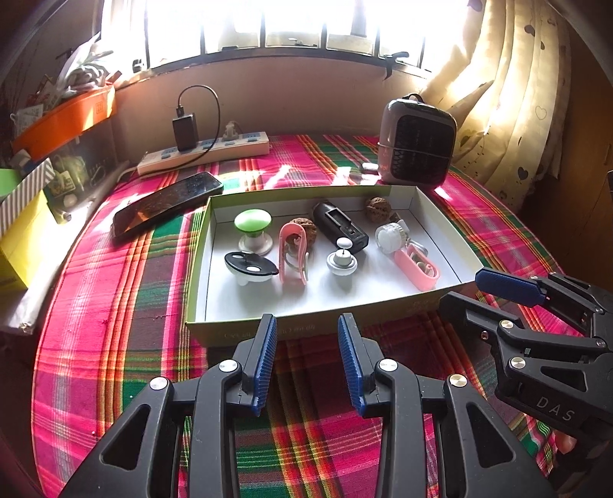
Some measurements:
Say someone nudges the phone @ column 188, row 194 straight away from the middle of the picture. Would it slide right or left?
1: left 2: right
1
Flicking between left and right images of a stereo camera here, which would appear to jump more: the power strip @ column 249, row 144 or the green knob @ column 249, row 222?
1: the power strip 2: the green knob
2
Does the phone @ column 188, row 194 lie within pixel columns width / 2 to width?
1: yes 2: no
2
